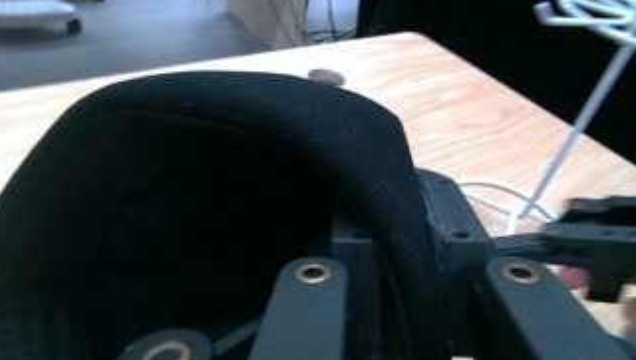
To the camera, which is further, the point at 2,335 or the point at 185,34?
the point at 185,34

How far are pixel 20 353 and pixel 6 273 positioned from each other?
0.074 feet

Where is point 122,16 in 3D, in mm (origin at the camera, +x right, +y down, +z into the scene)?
(-781, -654, 1770)

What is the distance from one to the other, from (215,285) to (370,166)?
121 mm

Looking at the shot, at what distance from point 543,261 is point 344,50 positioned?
1.597ft

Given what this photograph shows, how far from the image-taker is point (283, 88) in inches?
3.57

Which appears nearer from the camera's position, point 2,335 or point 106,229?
point 2,335

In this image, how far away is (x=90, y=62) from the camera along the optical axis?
4.854ft

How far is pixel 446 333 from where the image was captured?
0.257 feet

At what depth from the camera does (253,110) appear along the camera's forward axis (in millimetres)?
86

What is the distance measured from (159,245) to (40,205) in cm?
5.9

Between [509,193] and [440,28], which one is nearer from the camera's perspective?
[509,193]

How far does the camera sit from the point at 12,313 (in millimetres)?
127

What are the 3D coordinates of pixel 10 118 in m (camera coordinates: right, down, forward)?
(-0.273, -0.055, 0.400)

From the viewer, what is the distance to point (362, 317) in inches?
3.22

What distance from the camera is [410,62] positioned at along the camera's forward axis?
0.620 m

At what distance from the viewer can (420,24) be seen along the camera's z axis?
52.05 inches
